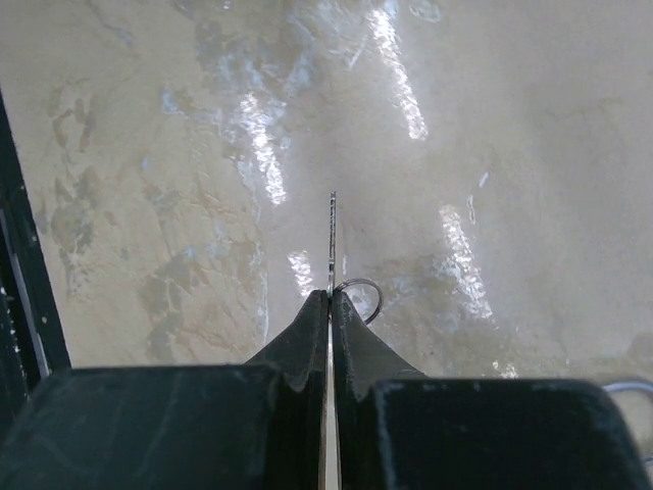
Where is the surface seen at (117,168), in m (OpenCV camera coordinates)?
(-0.162, -0.062, 0.297)

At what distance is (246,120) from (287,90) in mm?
35

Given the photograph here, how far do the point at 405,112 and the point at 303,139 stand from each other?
0.222ft

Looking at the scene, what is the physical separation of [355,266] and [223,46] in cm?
18.1

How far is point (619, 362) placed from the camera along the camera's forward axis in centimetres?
22.1

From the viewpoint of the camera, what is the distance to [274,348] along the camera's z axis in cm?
9.1

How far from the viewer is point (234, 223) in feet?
0.902

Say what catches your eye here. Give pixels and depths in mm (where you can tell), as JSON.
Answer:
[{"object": "small ring", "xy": [360, 299]}, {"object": "key", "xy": [332, 240], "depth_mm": 259}]

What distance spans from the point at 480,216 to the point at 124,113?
0.865 ft

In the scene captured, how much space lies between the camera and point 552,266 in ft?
0.754

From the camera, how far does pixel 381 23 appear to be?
0.840 feet

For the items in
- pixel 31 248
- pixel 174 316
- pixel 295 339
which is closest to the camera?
pixel 295 339

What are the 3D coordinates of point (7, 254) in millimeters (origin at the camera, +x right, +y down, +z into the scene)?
(-265, 3, 321)

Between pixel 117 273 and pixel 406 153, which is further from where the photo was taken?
pixel 117 273

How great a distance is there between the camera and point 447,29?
0.246 metres

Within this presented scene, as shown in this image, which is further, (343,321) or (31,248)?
(31,248)

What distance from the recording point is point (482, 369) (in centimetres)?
23.7

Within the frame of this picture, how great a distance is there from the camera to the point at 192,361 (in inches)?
11.01
